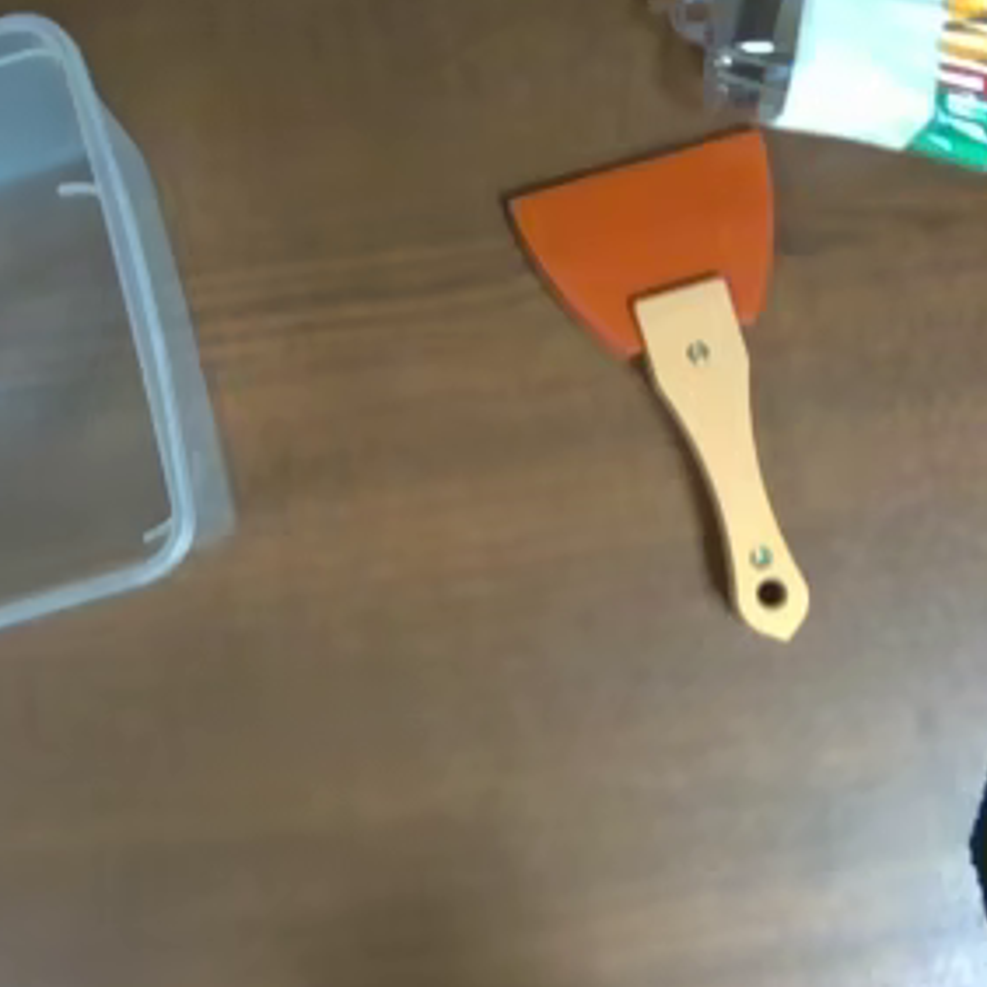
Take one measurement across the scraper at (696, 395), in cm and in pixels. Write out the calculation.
Real size ~ 17.9 cm
Edge pixels: (632, 164), (763, 636)
Size in the image = sqrt((763 - 632)**2 + (636 - 164)**2) = 490 px
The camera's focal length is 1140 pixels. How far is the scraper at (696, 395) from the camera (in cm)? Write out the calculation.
Depth = focal length * real size / size in the image = 1140 * 17.9 / 490 = 41.6 cm
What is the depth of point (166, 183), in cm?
45.6
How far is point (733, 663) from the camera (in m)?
0.411
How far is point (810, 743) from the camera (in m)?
0.405
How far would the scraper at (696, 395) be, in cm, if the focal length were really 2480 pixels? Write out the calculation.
Depth = focal length * real size / size in the image = 2480 * 17.9 / 490 = 90.6 cm
